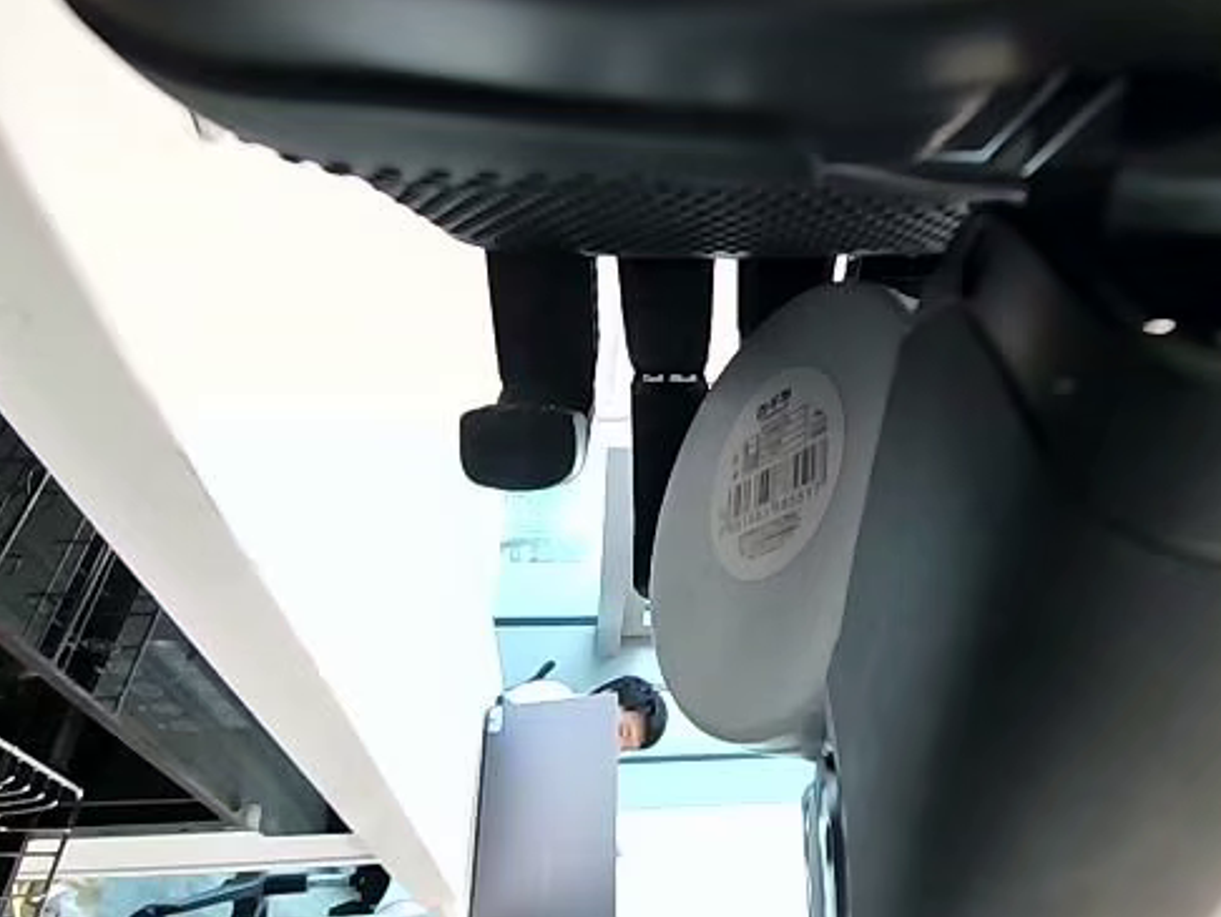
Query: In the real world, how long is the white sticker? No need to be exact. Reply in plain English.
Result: I'd say 3 centimetres.
